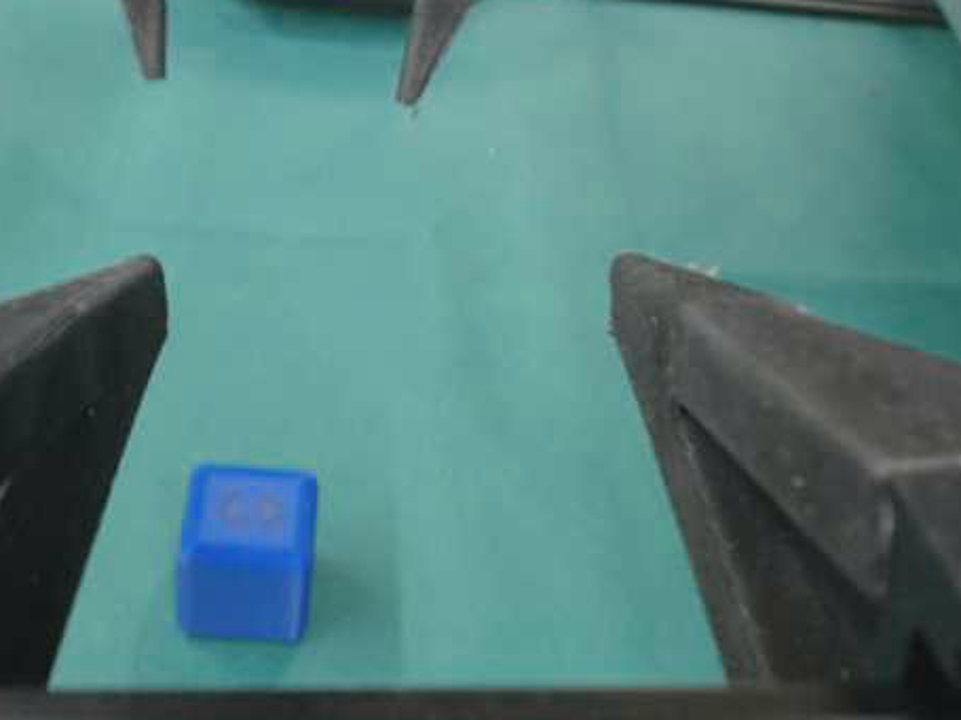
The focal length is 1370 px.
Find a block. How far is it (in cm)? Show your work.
Position in the image: (246, 543)
Opposite edges: (241, 639), (250, 468)
Size in the image = √((250 - 241)² + (639 - 468)²) = 171 px
Real size ≈ 5.1 cm
Distance = focal length · real size / size in the image = 1370 · 5.1 / 171 = 40.9 cm
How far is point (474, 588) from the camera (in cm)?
45.0
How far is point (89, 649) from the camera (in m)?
0.411
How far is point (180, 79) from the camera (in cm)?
65.3
